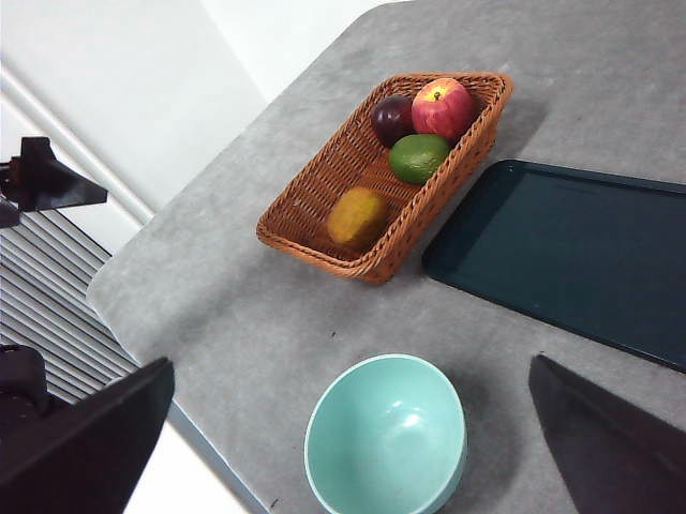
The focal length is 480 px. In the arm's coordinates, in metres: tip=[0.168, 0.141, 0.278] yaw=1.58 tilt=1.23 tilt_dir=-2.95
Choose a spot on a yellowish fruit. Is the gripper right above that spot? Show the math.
Yellowish fruit: at (359, 217)
Where the gripper would land: below the picture
Offset right in the picture ~ -0.086 m
Offset up in the picture ~ 0.317 m
Picture right, in the arm's axes = (cos(yaw), sin(yaw)) = (cos(1.58), sin(1.58)) = (-0.009, 1.000)
Picture up, in the arm's axes = (-sin(yaw), cos(yaw)) = (-1.000, -0.009)
Move = offset right * picture right + offset up * picture up = -0.086 * (-0.009, 1.000) + 0.317 * (-1.000, -0.009) = (-0.316, -0.089) m
Goal = tip + move = (0.168, 0.141) + (-0.316, -0.089) = (-0.148, 0.052) m
Length of the move = sqrt((-0.316)**2 + (-0.089)**2) = 0.328 m
Lined up (within 0.02 m)? 0.328 >= 0.02, so no
